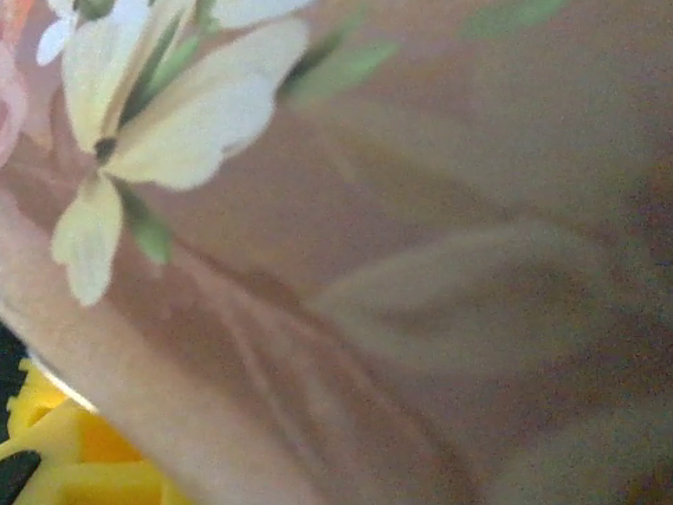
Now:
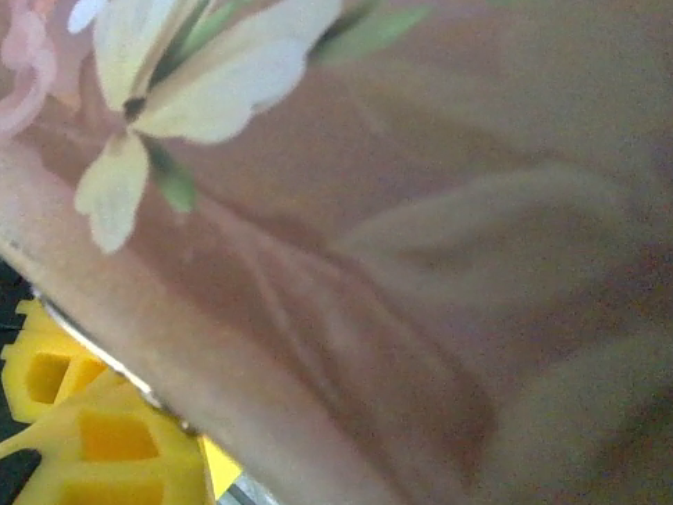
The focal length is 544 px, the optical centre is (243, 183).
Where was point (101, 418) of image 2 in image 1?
moved
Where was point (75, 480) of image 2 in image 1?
on the gripper
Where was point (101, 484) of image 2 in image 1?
on the gripper
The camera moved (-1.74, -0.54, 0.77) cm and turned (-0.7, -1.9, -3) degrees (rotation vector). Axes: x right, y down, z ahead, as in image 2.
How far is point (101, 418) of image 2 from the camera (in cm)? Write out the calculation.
Same point in image 1: it moved, so can't triangulate
Depth ≈ 7.1 cm
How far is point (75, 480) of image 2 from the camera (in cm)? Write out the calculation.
Same point in image 1: it moves with the camera, so can't triangulate
Depth ≈ 5.8 cm
